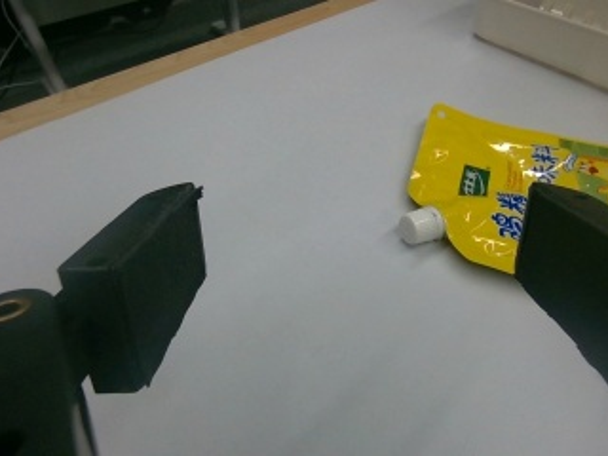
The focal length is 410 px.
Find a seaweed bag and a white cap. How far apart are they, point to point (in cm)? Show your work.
Seaweed bag: at (481, 158), depth ~ 30.5 cm
White cap: at (422, 227), depth ~ 24.6 cm
Offset across the image ~ 7.6 cm
Depth offset = 30.5 - 24.6 = 5.9 cm
Straight-line distance = sqrt(offset across the image**2 + depth offset**2) = sqrt(7.6**2 + 5.9**2) = 9.6 cm
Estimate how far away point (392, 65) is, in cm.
41.4
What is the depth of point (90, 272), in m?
0.065
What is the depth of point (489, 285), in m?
0.241
